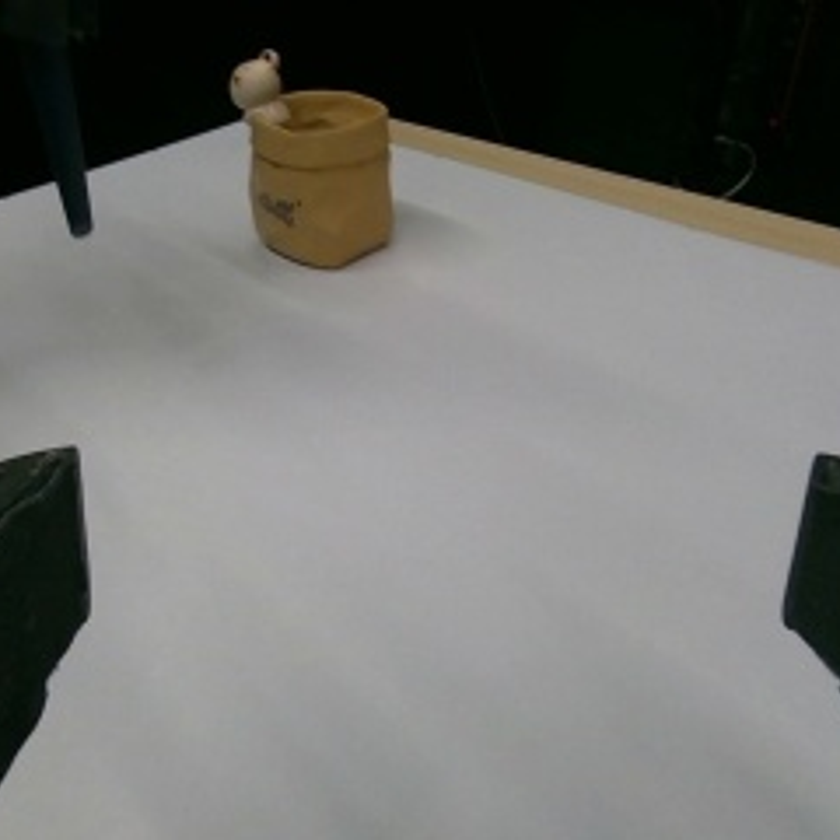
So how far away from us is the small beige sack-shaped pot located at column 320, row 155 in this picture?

It's roughly 38.8 centimeters from the lens.

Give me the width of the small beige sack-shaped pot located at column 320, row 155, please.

It measures about 7.6 centimeters.

